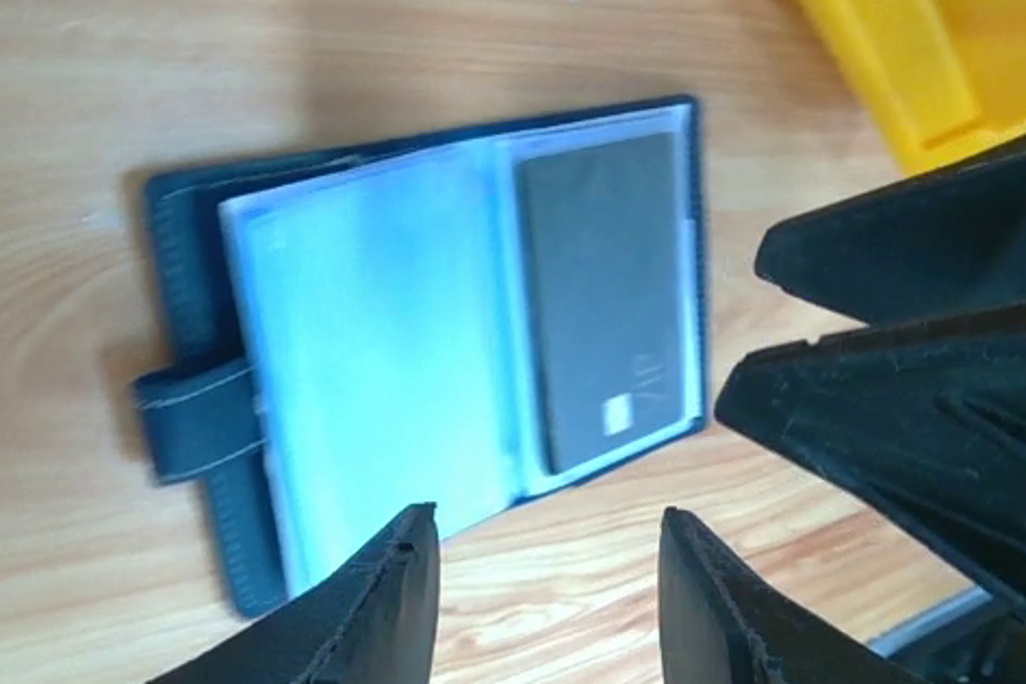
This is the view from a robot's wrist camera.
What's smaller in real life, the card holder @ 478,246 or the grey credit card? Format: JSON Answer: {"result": "grey credit card"}
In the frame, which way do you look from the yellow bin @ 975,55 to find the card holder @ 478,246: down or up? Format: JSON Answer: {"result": "down"}
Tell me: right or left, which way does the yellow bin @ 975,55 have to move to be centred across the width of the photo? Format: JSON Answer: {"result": "left"}
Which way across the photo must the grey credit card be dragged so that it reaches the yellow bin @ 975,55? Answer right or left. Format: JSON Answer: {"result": "right"}
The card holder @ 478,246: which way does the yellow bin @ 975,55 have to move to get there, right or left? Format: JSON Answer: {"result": "left"}
